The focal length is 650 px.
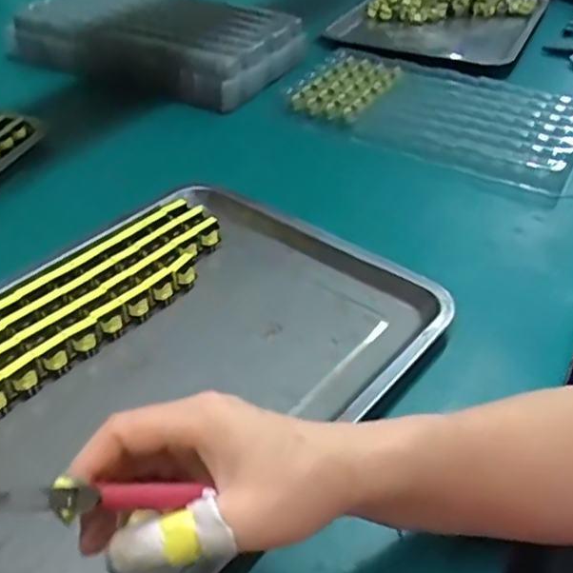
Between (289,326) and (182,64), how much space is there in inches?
17.09

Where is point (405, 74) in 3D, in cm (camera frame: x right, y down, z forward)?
(15.4, -27.2, 83.9)

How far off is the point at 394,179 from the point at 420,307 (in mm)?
257

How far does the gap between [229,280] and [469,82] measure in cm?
46.3

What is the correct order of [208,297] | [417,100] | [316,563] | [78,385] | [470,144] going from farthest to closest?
[417,100] → [470,144] → [208,297] → [78,385] → [316,563]

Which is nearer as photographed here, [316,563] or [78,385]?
[316,563]

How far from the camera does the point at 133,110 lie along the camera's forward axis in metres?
0.78

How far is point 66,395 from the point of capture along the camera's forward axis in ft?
1.47

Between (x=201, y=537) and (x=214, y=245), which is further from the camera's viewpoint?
(x=214, y=245)

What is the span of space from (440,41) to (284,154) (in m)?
0.51

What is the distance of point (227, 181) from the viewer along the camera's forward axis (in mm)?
813

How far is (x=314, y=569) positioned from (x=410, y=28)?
0.96 meters

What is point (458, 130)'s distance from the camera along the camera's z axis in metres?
0.73

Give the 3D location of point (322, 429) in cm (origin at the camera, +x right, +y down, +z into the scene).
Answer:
(1.5, 6.0, 27.3)

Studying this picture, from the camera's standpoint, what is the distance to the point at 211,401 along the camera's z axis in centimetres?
27.0

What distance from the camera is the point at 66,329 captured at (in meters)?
0.46

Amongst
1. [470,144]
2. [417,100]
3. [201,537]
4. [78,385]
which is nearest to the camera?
[201,537]

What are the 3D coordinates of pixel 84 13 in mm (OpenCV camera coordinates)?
(-268, -362, 863)

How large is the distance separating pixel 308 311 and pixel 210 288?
3.38 inches

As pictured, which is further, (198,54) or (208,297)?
(198,54)

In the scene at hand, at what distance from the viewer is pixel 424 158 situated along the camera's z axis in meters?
0.70

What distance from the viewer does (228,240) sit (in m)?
0.58

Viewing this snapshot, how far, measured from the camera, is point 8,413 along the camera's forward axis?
0.43 meters
